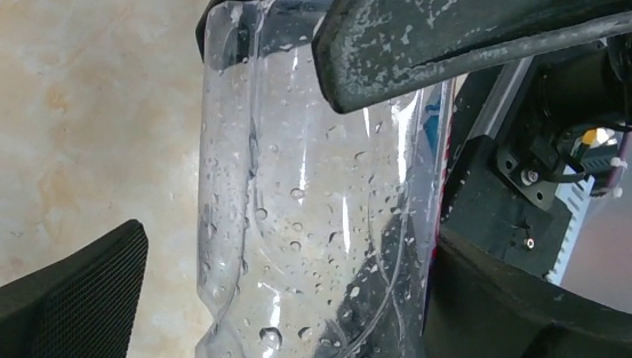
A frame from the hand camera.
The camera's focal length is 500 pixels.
<question>depth of point (x=90, y=182) relative to point (x=270, y=89), how much more
(in centimeters) Just the number.</question>
<answer>16.4</answer>
<question>So which is further, point (x=338, y=277) or point (x=69, y=100)?</question>
<answer>point (x=69, y=100)</answer>
<question>Estimate the camera's range to point (x=471, y=326). (in centimeters) Just the number.</question>
<answer>10.6</answer>
<question>Distance of point (x=434, y=97) from the lens? (in centimeters) Just the number.</question>
<answer>9.9</answer>
<question>Is point (x=449, y=268) nearer than 20 cm to the camera or not?</question>
<answer>yes</answer>
<question>I'd like to know the distance between point (x=270, y=89) and point (x=449, y=268). (in centimeters) Just the number.</question>
<answer>6.1</answer>
